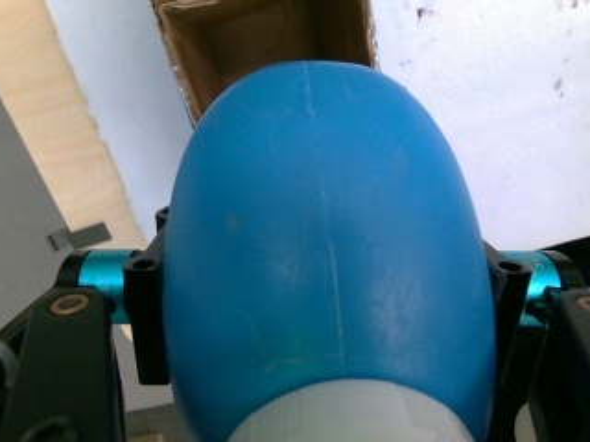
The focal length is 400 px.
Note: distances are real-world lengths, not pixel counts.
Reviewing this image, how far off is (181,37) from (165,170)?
19.5cm

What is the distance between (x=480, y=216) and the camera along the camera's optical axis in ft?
1.364

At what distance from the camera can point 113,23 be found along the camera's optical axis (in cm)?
34.5

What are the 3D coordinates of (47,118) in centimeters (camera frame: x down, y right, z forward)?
(-9.9, -24.1, 37.3)

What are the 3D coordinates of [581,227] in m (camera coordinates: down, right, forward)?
(0.007, 0.293, 0.424)

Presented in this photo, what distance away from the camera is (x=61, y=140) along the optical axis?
14.99 inches

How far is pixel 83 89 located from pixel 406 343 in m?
0.395

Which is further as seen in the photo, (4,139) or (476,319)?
(4,139)

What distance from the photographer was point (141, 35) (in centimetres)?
34.9

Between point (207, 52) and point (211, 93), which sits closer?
point (211, 93)

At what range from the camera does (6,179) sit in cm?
103.5

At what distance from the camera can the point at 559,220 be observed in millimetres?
421

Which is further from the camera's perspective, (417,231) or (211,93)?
(211,93)

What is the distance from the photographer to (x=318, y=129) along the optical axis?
7.4 centimetres

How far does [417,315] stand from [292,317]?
0.020 m

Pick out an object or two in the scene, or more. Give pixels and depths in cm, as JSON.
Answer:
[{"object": "bottle", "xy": [325, 267], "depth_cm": 6.6}]

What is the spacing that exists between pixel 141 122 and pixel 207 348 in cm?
35.5

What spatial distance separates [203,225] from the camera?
0.236ft
